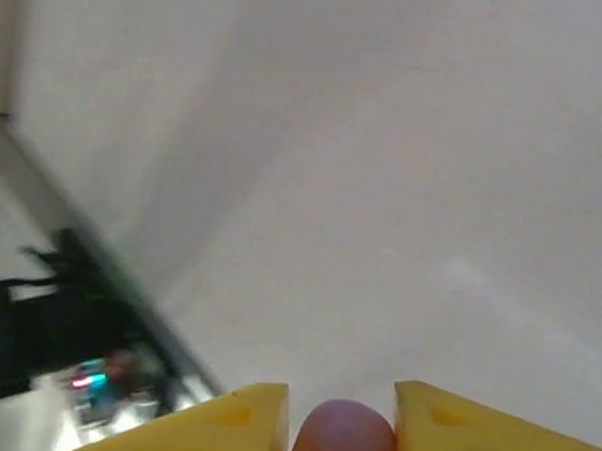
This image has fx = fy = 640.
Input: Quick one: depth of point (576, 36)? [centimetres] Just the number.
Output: 22.9
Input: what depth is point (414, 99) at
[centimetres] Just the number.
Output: 28.8
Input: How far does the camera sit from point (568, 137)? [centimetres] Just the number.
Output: 23.7
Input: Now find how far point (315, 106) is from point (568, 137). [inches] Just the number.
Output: 5.6
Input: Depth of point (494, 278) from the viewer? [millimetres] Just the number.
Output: 270
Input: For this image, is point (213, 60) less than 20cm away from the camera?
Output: no
